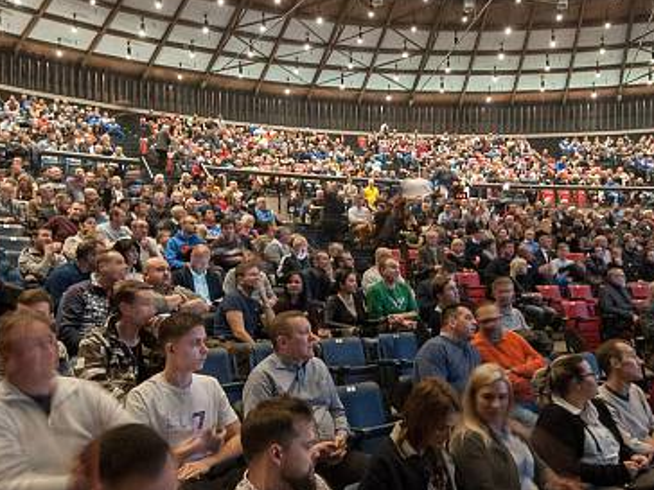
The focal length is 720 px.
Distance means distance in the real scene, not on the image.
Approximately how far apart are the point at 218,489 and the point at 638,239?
10938 mm

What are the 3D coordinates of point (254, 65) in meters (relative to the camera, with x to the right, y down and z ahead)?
(-2.64, -6.64, 27.04)

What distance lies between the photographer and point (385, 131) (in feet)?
90.2

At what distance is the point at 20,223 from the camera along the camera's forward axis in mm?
8817

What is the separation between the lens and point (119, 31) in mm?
24108

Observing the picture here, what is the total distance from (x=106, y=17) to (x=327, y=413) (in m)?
22.7

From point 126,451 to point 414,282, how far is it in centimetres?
796

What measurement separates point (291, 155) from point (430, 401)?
19213 millimetres

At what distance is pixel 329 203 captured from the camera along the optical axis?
495 inches

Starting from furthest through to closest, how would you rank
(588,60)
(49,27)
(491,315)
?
(588,60), (49,27), (491,315)

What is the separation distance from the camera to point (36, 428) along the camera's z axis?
86.2 inches

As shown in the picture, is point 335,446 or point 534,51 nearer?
point 335,446

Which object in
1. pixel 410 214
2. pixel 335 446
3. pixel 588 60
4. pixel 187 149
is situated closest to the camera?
pixel 335 446

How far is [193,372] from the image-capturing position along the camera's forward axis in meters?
3.07

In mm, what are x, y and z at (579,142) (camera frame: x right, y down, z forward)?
(9490, -3818, 26598)

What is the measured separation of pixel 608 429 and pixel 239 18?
23.7 meters

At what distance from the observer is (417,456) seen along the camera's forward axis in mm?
2526

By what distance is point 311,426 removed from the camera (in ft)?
6.68

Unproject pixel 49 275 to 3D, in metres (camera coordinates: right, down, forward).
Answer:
(-2.24, 0.25, 5.99)

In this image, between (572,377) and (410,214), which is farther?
(410,214)

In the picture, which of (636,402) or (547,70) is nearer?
(636,402)

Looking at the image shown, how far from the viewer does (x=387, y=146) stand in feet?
81.4

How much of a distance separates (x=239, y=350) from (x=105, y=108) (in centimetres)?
2107
